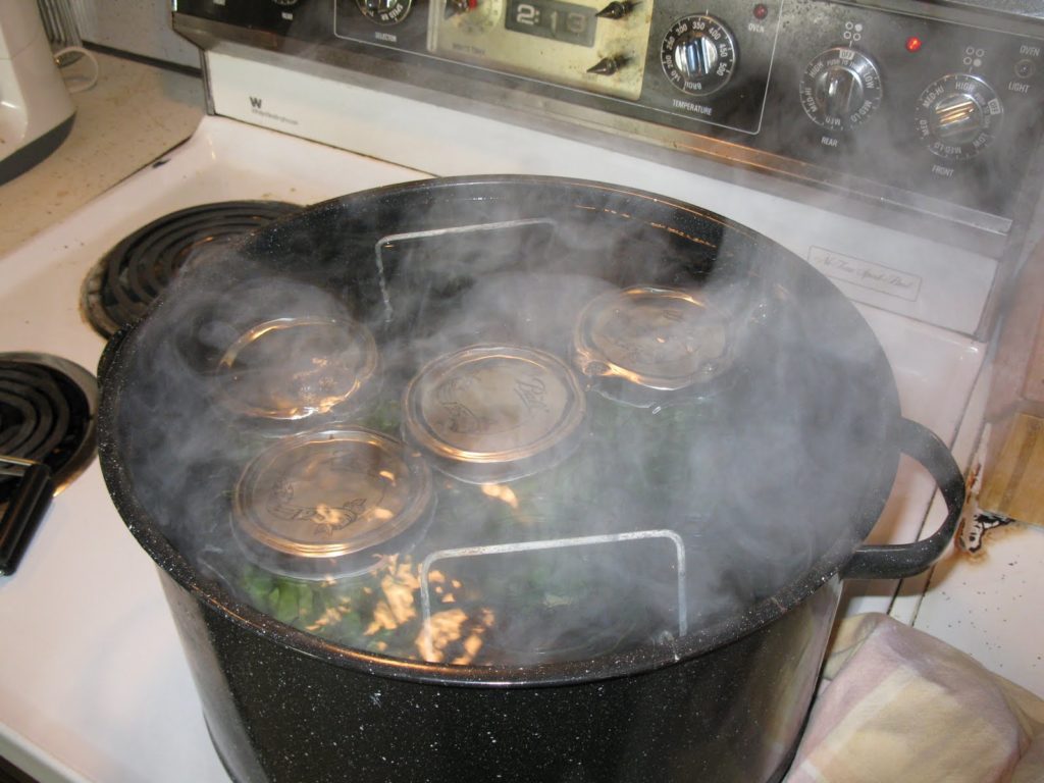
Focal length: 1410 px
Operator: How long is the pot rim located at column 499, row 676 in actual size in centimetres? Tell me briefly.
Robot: close to 27.5 cm
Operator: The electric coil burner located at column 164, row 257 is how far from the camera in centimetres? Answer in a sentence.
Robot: The depth is 83.7 cm.
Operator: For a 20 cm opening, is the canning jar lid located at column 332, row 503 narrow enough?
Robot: Yes
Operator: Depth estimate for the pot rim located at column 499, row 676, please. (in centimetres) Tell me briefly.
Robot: Around 49.3 cm.
